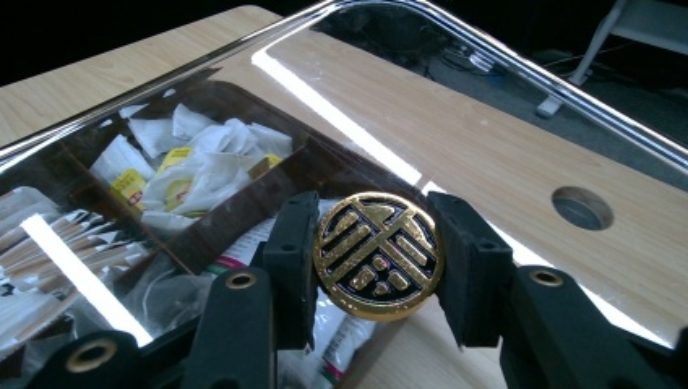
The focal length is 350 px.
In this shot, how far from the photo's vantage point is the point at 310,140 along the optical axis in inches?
10.29

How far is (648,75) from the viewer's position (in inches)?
65.36

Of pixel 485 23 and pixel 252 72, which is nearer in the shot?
pixel 252 72

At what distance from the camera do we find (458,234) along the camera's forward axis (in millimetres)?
77

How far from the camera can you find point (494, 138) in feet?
1.186

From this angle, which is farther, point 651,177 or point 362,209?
point 651,177

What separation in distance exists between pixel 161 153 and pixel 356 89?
23.0cm

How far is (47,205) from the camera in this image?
0.237 meters

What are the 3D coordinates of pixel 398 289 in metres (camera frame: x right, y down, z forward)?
(0.013, 0.022, 0.080)

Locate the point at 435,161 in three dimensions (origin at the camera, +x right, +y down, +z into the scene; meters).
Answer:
(0.088, -0.031, 0.335)

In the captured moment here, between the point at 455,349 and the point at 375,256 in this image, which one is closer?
the point at 375,256

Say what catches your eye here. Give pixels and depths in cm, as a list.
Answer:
- lid (487, 138): 36.1 cm

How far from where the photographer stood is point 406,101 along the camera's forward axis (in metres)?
0.401

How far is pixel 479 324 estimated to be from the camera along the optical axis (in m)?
0.073

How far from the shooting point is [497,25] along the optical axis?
64.35 inches

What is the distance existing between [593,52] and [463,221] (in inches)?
73.27

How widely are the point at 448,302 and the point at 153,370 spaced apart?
6.0cm

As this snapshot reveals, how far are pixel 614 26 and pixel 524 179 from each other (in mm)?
1606
